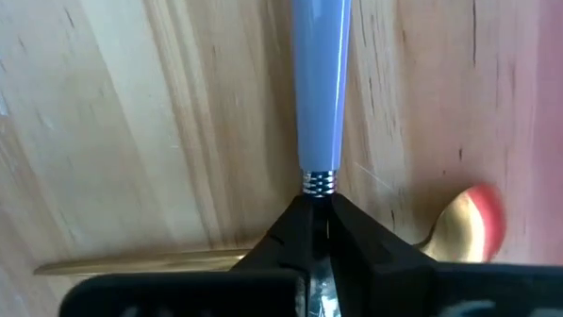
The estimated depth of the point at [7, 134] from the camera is 98 mm.
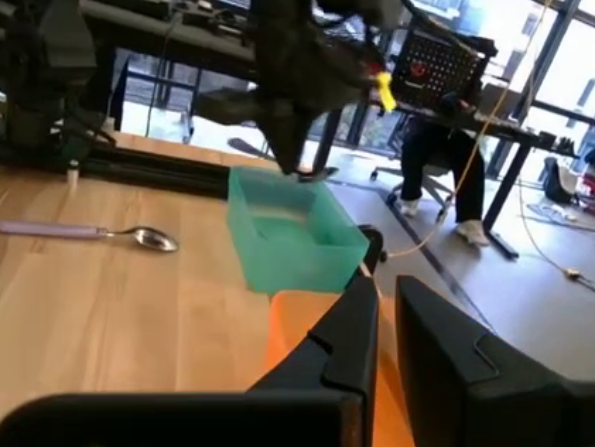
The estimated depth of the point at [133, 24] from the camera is 900 mm.
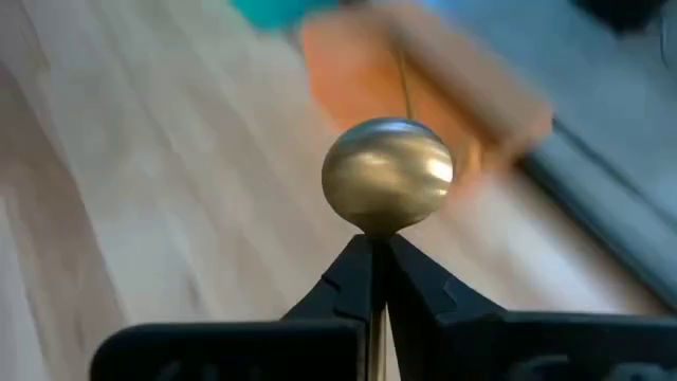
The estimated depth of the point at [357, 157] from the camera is 90 mm.
